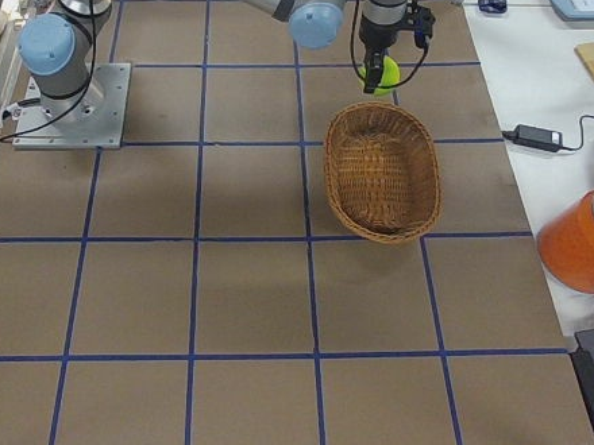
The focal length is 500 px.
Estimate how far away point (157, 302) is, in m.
0.999
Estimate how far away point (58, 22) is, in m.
1.043
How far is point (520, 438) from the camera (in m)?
0.872
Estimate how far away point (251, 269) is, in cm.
103.2
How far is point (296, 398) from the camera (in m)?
0.910
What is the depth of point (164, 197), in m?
1.116
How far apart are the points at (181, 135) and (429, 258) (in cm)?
62.0
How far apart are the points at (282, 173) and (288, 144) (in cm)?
7.8
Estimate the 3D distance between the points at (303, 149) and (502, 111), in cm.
56.8
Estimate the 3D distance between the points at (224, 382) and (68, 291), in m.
0.363
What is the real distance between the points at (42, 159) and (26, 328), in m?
0.384
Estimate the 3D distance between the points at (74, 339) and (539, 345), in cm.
89.2
